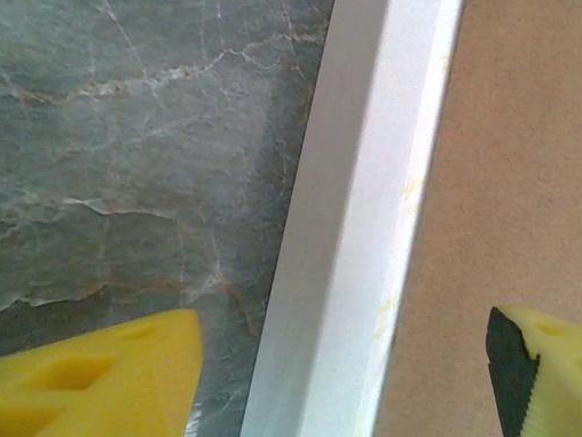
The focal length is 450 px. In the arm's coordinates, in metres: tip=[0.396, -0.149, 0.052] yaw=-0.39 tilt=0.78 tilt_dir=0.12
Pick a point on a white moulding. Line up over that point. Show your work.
White moulding: pixel (385, 64)
Spot straight below the gripper: (252, 281)
Gap right in the image ≈ 0.032 m
Gap up in the image ≈ 0.057 m
Image right, in the arm's axes = (cos(yaw), sin(yaw)) = (cos(-0.39), sin(-0.39)) = (0.925, -0.380)
Image up, in the arm's axes = (-sin(yaw), cos(yaw)) = (0.380, 0.925)
Move = gap right × image right + gap up × image up = 0.032 × (0.925, -0.380) + 0.057 × (0.380, 0.925) = (0.051, 0.041) m
Target = tip + move = (0.396, -0.149) + (0.051, 0.041) = (0.447, -0.108) m
Distance to move = √(0.051² + 0.041²) = 0.065 m
Already lined up (within 0.02 m)? 0.065 ≥ 0.02, so no
